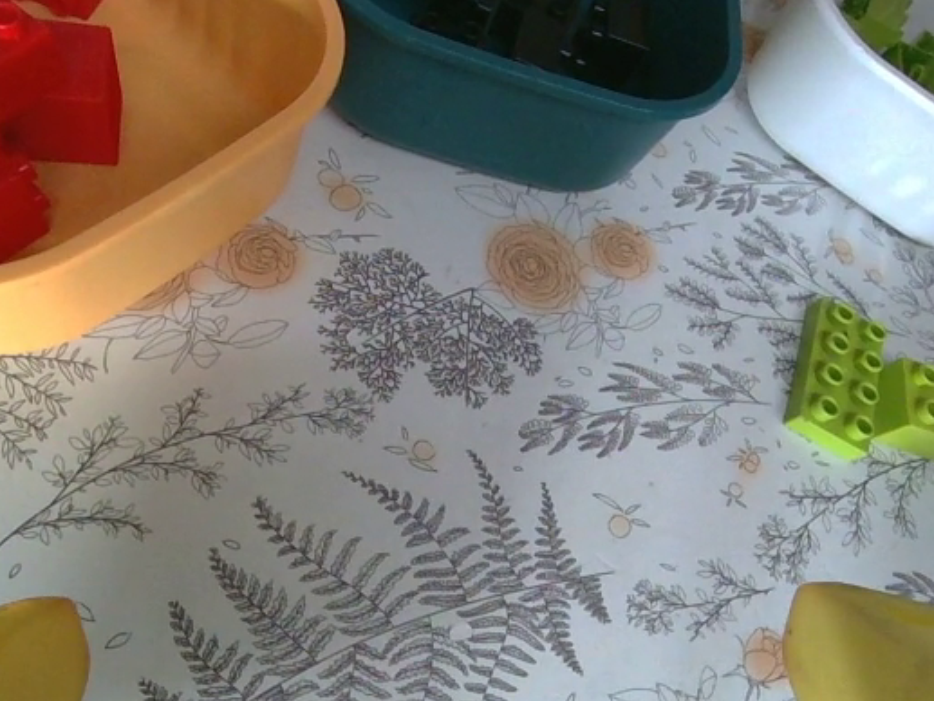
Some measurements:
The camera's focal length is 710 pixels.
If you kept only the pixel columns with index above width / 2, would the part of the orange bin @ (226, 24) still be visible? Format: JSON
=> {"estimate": "no"}
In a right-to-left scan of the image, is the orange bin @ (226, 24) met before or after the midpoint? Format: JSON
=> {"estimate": "after"}
